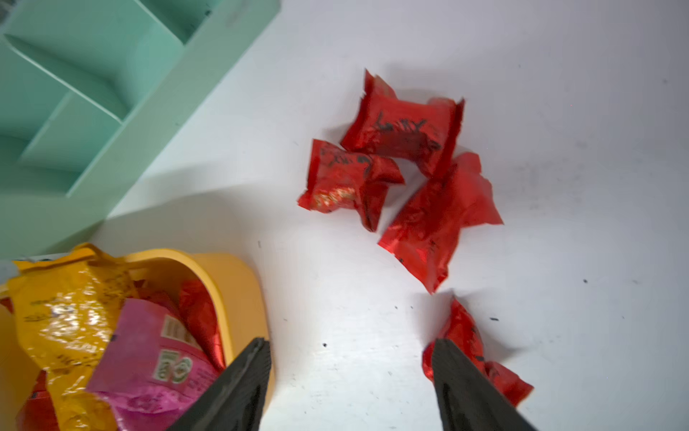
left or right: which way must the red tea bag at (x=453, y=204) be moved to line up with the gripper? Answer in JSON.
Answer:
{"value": "left"}
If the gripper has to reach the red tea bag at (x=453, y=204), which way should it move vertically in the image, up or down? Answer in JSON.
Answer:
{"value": "up"}
